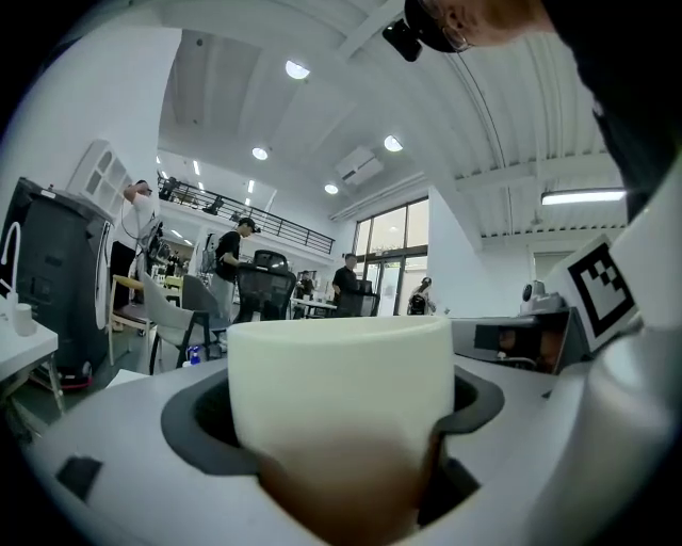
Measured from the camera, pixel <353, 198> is 607.3 centimetres away.
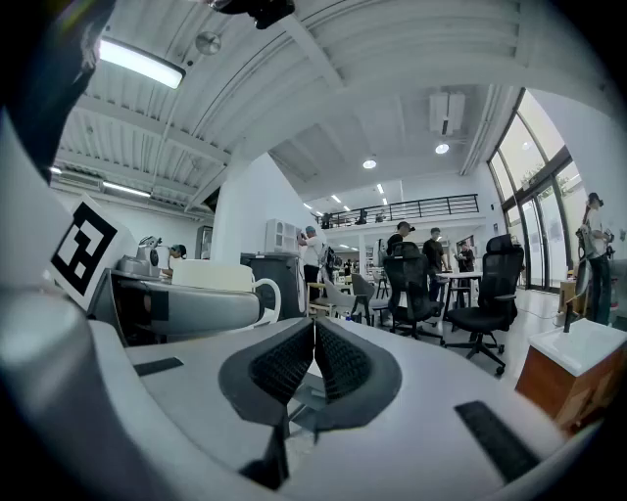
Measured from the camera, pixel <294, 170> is 694.2 centimetres away.
